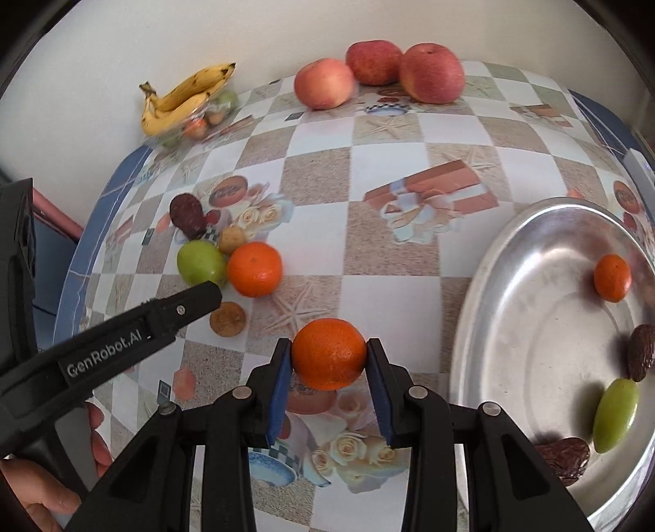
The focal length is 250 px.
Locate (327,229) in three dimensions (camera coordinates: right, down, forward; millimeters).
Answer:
(1, -39, 187)

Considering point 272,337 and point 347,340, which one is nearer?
point 347,340

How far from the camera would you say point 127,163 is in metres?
0.466

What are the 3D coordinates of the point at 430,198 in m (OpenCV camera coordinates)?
(0.077, -0.061, 0.169)

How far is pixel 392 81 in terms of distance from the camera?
0.241 m

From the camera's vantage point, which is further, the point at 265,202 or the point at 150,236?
the point at 150,236

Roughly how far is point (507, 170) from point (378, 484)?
0.248m

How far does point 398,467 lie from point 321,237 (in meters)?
0.167

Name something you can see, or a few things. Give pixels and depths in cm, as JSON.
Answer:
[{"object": "metal tray", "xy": [528, 327], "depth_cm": 12.0}]

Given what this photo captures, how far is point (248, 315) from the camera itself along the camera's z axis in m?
0.181

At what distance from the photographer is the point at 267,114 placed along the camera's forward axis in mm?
290

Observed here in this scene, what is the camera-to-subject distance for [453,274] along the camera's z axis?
14.8cm

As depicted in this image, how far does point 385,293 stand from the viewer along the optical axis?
6.21 inches

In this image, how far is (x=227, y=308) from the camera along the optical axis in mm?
167

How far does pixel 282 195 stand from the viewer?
21.3 cm

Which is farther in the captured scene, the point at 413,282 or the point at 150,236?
the point at 150,236

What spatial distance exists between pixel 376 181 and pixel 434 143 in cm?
6.9

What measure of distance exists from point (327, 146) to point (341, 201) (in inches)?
2.79
